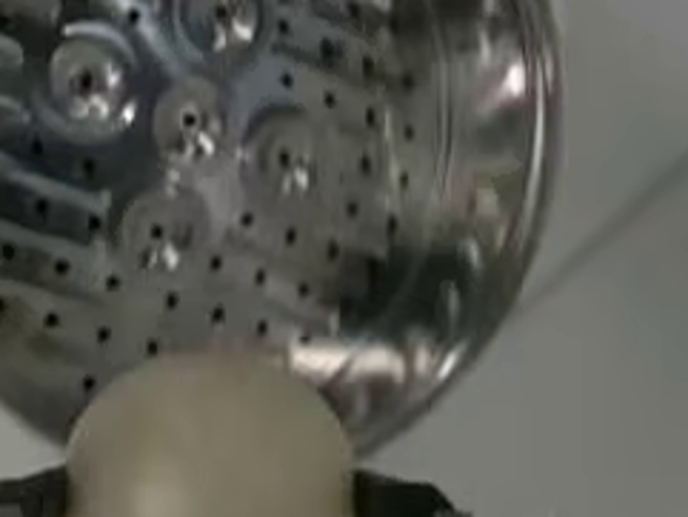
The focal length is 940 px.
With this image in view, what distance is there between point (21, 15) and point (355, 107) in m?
0.160

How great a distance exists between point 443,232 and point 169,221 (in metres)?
0.131

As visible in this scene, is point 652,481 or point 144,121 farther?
point 652,481

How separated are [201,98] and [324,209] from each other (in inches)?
3.10

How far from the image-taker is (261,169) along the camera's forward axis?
1.407ft

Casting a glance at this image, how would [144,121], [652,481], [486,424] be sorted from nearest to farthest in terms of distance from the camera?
1. [144,121]
2. [652,481]
3. [486,424]

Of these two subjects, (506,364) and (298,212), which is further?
(506,364)

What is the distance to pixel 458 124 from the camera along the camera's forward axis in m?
0.457

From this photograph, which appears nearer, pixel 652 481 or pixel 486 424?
pixel 652 481

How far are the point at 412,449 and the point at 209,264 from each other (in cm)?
29.8

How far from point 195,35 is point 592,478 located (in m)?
0.346

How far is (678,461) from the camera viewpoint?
0.560m

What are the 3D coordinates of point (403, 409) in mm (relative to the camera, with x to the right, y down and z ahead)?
(23, 63, 403)

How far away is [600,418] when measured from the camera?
62.1cm

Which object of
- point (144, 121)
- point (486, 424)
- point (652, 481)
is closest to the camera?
point (144, 121)

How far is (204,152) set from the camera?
1.360ft

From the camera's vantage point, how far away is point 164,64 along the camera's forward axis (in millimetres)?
402

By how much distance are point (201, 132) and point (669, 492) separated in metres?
0.323

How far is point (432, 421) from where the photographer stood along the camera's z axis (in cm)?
68.8

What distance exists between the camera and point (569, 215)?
733mm

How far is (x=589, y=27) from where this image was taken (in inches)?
28.50

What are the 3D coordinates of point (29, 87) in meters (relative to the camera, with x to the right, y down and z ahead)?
(-0.130, -0.072, 0.374)

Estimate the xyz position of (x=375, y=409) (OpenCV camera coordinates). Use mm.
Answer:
(12, 64, 406)
